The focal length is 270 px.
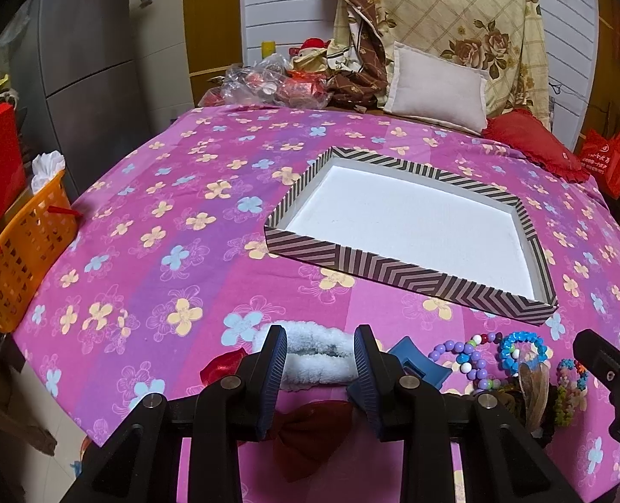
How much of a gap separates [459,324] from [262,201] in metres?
0.291

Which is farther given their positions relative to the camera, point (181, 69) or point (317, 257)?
point (181, 69)

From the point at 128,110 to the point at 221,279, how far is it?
4.253 feet

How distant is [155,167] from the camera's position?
19.26 inches

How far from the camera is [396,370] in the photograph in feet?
0.266

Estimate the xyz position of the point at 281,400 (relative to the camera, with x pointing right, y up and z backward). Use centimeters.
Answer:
(-2.3, -11.3, -17.8)

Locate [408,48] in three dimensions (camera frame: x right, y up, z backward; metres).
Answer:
(0.392, 0.849, -0.795)

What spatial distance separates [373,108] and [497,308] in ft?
2.867

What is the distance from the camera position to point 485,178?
1.430ft

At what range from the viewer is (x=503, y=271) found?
262 millimetres

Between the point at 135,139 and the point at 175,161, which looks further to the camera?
the point at 135,139

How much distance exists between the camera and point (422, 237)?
0.994ft

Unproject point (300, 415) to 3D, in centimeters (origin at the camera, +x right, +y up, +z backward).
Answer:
(-0.7, -11.1, -15.5)

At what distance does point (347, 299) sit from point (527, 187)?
521mm

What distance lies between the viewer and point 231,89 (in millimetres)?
742

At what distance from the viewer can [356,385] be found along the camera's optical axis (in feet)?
0.529

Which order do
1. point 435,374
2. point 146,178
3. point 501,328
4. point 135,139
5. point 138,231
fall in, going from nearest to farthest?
1. point 435,374
2. point 501,328
3. point 138,231
4. point 146,178
5. point 135,139

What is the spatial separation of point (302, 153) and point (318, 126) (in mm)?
161

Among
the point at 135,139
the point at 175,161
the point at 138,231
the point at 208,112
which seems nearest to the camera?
the point at 138,231

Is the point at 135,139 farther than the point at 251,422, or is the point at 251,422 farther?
the point at 135,139

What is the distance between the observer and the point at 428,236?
0.998 feet

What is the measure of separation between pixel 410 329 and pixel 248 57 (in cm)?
135.5

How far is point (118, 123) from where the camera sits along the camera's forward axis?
0.921m
